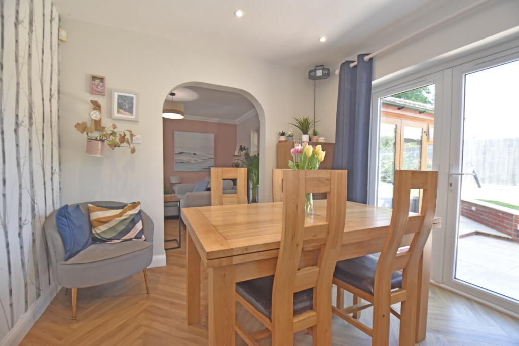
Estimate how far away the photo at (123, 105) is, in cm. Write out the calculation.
Opposite edges: (124, 92), (124, 119)
Real size ≈ 26.5 cm
Size in pixels = 119 − 92 = 27 px
Focal length ≈ 220 px
Distance from the camera = focal length × real size ÷ size in pixels = 220 × 26.5 ÷ 27 = 215.9 cm
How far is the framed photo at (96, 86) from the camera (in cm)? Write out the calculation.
Opposite edges: (97, 75), (97, 95)
Real size ≈ 18.2 cm
Size in pixels = 95 − 75 = 20 px
Distance from the camera = focal length × real size ÷ size in pixels = 220 × 18.2 ÷ 20 = 200.2 cm
